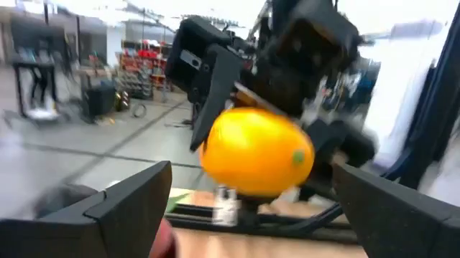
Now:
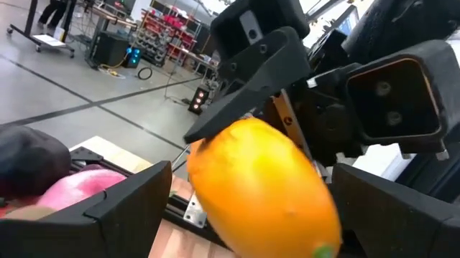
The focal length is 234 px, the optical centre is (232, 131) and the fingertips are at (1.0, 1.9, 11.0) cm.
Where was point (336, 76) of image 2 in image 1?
[266, 57]
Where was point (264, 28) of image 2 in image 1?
[199, 54]
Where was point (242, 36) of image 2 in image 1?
[189, 68]
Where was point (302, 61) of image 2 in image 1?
[234, 61]
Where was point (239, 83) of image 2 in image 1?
[204, 99]
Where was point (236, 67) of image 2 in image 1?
[197, 89]
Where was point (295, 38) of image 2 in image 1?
[221, 48]
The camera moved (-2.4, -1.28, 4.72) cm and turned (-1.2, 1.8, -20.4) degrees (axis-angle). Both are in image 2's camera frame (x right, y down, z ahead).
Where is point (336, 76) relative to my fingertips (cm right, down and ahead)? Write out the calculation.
Same point in image 1: (266, 57)
Lens distortion: small
Corrected for the turn = (266, 57) rotated by (1.2, -1.8, 20.4) degrees = (283, 67)
Parallax in x = 283 − 336 = -53 px
Pixels from centre = 283 − 232 = 51 px
Depth = (focal length × move right − pixels from centre × move ahead) / parallax = (234 × (-2.4) − 51 × 4.72) / (-53) = (-561.6 − 240.72) / (-53) = -802.32 / (-53) = 15.1 cm
Right of the camera = (x − centre x) × depth / focal length = (336 − 232) × 15.1 / 234 = 6.7 cm
Down from the camera = (y − centre y) × depth / focal length = (76 − 131) × 15.1 / 234 = -3.5 cm
Offset = (right, down, depth) − fingertips = (6.7, -3.5, 15.1) − (1.0, 1.9, 11.0) = (5.7, -5.4, 4.1) cm
Would the fingertips close on that exact spot? no
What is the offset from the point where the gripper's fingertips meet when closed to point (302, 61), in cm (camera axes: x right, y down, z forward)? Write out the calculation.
Same point in image 1: (234, 61)
Lens distortion: small
Corrected for the turn = (234, 61) rotated by (1.2, -1.8, 20.4) degrees = (252, 60)
Parallax in x = 252 − 302 = -50 px
Pixels from centre = 252 − 232 = 20 px
Depth = (focal length × move right − pixels from centre × move ahead) / parallax = (234 × (-2.4) − 20 × 4.72) / (-50) = (-561.6 − 94.4) / (-50) = -656 / (-50) = 13.1 cm
Right of the camera = (x − centre x) × depth / focal length = (302 − 232) × 13.1 / 234 = 3.9 cm
Down from the camera = (y − centre y) × depth / focal length = (61 − 131) × 13.1 / 234 = -3.9 cm
Offset = (right, down, depth) − fingertips = (3.9, -3.9, 13.1) − (1.0, 1.9, 11.0) = (2.9, -5.8, 2.1) cm
Would the fingertips close on that exact spot? no
